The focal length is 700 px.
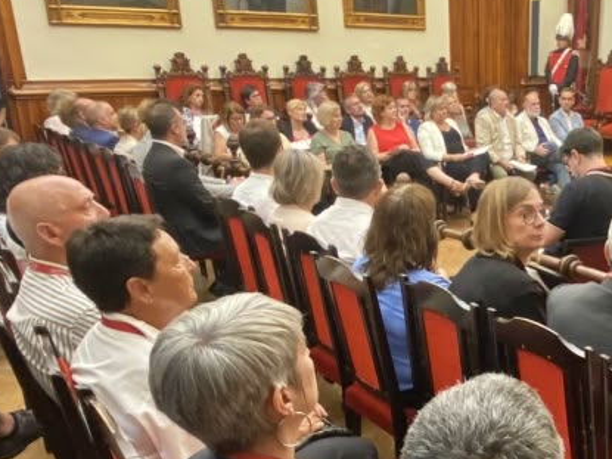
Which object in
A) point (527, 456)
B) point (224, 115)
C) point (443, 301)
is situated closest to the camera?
point (527, 456)

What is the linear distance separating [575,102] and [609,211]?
6177 mm

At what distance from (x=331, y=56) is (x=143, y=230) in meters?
6.80

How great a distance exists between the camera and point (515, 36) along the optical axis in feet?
29.9

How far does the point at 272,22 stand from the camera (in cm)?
797

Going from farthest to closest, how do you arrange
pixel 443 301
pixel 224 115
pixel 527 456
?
pixel 224 115
pixel 443 301
pixel 527 456

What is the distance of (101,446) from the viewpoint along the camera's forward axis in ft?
4.36

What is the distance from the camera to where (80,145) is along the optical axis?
517 cm

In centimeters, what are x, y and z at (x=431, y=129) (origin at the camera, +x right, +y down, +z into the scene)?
(114, -88, 609)

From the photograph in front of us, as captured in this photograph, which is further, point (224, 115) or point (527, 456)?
point (224, 115)

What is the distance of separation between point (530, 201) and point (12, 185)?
77.3 inches

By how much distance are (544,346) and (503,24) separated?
8.47 metres

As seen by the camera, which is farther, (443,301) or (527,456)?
(443,301)

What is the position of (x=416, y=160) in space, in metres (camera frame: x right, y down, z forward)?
(0.98, -0.58, 5.88)

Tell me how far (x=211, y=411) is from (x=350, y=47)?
7.62 meters

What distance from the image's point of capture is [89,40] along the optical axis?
7.52 metres

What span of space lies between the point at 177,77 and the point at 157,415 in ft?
20.9

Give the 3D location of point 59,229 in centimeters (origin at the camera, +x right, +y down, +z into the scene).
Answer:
(-65, 1, 230)

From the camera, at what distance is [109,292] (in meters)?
1.77

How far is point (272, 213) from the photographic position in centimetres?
343

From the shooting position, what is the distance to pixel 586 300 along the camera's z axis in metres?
1.68

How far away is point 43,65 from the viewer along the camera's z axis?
741 centimetres
